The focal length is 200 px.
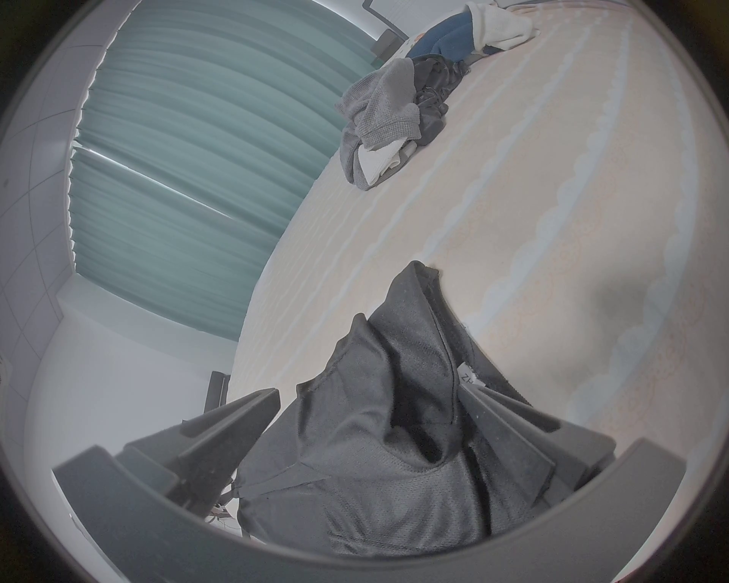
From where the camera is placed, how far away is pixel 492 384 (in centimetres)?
8.9

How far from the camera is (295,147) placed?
1165mm

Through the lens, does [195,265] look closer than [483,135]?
No

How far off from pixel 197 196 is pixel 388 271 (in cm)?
179.8

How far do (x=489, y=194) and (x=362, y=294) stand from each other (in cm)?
15.6

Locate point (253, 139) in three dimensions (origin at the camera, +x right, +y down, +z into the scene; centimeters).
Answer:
(-76.9, -106.6, 104.4)

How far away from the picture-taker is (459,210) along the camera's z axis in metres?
0.152

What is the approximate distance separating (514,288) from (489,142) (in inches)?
6.16

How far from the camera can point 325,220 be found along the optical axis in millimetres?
471

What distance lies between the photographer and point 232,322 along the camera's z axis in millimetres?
2092

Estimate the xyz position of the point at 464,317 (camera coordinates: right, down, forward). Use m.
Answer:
(0.065, 0.016, 0.120)

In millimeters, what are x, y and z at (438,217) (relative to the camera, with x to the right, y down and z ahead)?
(69, -69, 170)

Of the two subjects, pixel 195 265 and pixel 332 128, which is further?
pixel 195 265

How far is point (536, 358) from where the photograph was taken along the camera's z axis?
77 millimetres

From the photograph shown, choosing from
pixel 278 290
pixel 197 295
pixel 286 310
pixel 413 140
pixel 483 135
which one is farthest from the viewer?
pixel 197 295

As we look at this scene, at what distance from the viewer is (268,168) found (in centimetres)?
121.1

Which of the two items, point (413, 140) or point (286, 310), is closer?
point (413, 140)

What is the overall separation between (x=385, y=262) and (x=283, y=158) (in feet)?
4.872

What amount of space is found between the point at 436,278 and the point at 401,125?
215 millimetres

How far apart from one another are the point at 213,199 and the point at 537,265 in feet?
6.082

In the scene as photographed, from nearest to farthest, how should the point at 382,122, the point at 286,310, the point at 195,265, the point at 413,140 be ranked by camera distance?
the point at 382,122 < the point at 413,140 < the point at 286,310 < the point at 195,265

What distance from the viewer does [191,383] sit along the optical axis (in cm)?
178.7

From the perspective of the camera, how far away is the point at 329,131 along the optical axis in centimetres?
114.6
